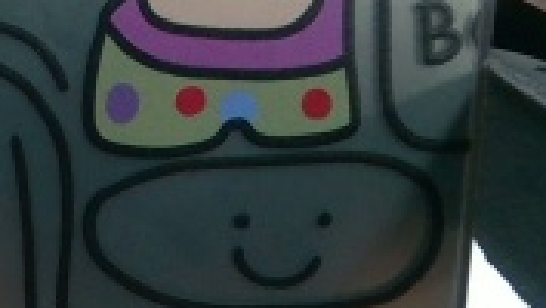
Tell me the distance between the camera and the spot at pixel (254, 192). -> 8 centimetres, roughly.
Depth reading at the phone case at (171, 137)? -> I'd say 8 centimetres.
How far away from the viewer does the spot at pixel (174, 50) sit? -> Around 7 centimetres.
